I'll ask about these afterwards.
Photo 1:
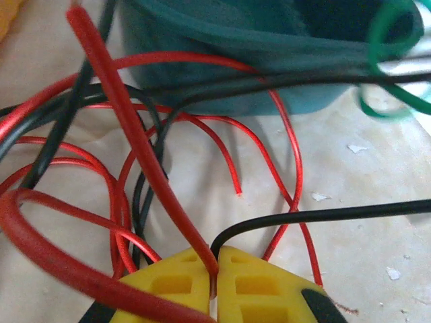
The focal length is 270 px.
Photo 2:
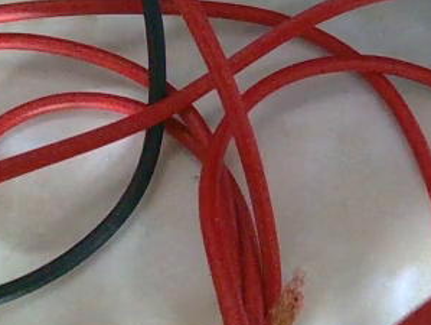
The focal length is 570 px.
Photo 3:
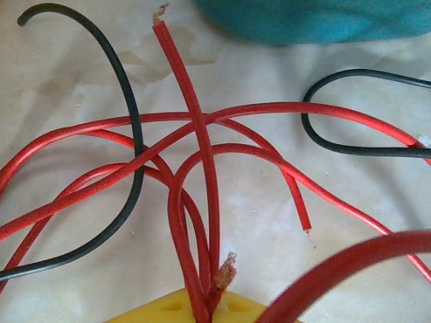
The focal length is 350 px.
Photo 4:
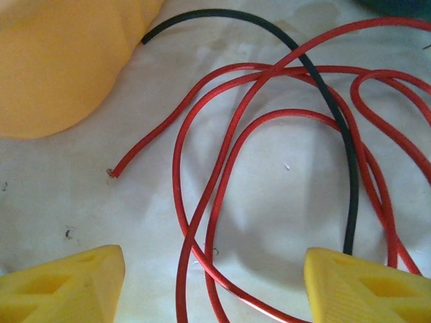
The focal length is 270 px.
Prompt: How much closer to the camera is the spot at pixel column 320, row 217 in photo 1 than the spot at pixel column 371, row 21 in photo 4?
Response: 53 millimeters.

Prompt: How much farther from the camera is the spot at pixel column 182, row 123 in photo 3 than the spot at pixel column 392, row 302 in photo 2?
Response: 44 millimeters.

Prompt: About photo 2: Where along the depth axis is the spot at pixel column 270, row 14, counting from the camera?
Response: 115 millimeters.

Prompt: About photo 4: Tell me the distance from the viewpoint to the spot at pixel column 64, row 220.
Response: 107 millimeters.

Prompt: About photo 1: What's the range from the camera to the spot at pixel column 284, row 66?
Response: 114 millimeters.

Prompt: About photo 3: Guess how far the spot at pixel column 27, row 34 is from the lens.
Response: 153 millimeters.

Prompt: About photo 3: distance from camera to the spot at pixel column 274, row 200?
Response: 139 millimeters.

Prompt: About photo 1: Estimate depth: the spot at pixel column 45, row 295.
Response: 99 millimeters.

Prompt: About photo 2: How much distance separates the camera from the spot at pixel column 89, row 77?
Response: 114 millimeters.

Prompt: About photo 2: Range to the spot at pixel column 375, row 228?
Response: 105 millimeters.

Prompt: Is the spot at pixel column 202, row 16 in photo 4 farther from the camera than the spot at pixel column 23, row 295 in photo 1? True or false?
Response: True.

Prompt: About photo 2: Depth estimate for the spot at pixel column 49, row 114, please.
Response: 112 millimeters.

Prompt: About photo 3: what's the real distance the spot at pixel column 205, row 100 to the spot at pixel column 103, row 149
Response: 49 millimeters.

